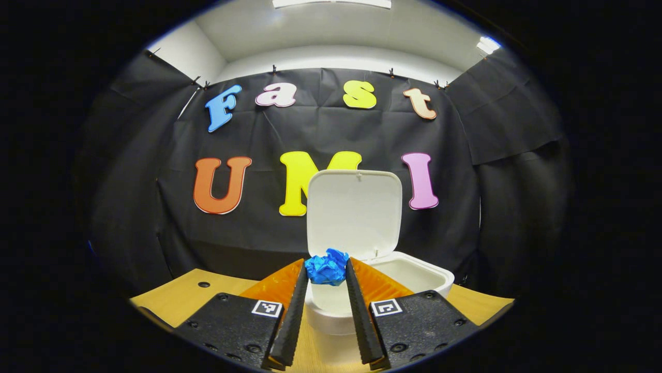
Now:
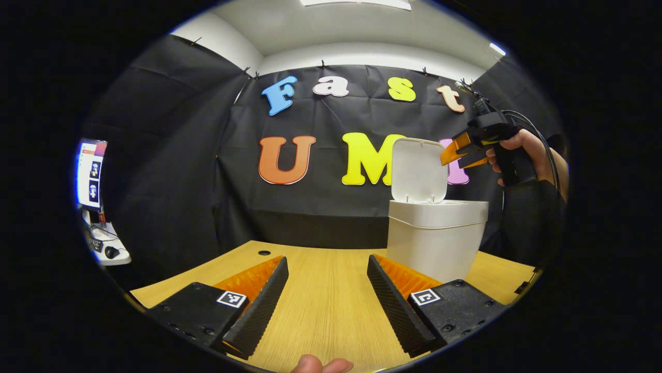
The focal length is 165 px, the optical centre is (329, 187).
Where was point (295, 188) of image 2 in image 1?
[229, 219]
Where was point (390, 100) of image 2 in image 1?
[344, 108]
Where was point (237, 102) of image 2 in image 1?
[181, 116]
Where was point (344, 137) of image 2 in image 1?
[282, 157]
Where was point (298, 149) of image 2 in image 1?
[232, 173]
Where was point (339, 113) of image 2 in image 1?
[279, 127]
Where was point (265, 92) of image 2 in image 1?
[208, 104]
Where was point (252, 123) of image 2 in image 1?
[191, 141]
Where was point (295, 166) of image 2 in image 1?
[228, 193]
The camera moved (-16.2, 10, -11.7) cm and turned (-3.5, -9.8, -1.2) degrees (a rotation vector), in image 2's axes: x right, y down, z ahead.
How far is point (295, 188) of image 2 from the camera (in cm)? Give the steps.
In image 1: (229, 219)
Lens distortion: too large to triangulate
Estimated depth ≈ 81.2 cm
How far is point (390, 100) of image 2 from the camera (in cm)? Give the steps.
In image 1: (344, 108)
Lens distortion: too large to triangulate
Estimated depth ≈ 85.4 cm
